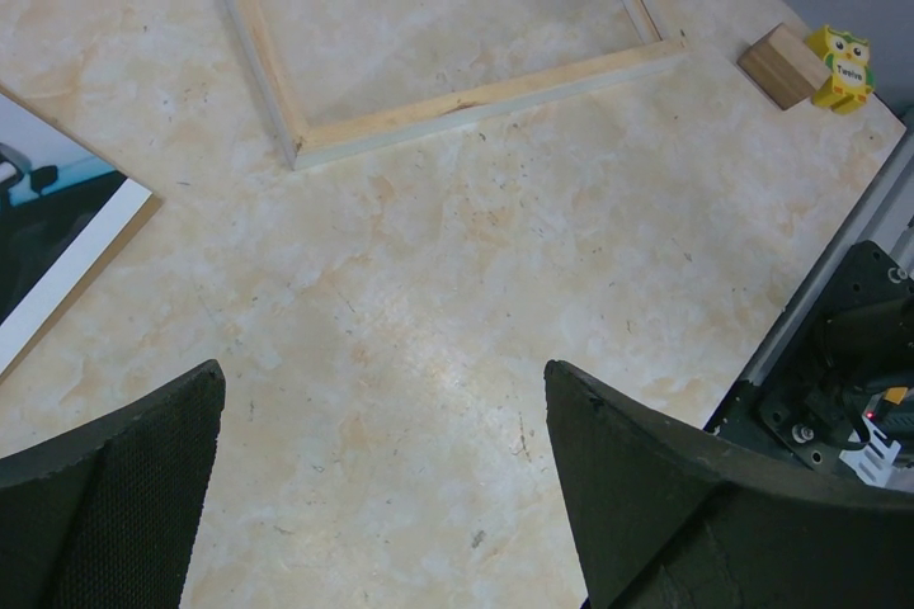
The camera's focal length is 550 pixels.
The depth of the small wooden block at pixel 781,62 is 44.7 centimetres.
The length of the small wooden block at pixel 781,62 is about 6.3 centimetres.
